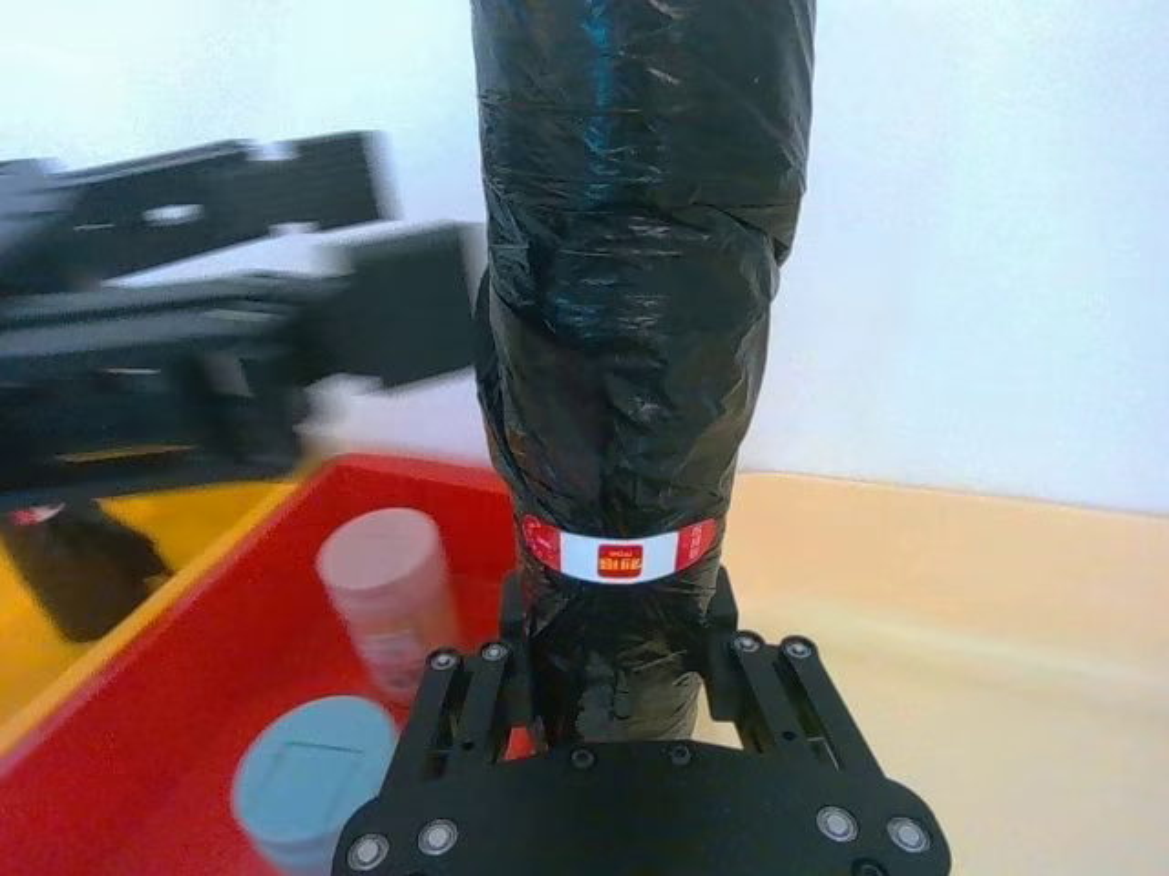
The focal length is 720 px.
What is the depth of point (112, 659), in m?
0.285
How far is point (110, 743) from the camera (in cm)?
27.9
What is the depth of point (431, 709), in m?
0.139
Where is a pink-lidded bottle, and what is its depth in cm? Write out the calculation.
Pixel: (384, 573)
Edges: (349, 628), (448, 578)
Apparent size = sqrt((448 - 349)^2 + (628 - 578)^2) = 111 px
True size ≈ 4.6 cm
Depth = focal length * true size / apparent size = 720 * 4.6 / 111 = 29.8 cm
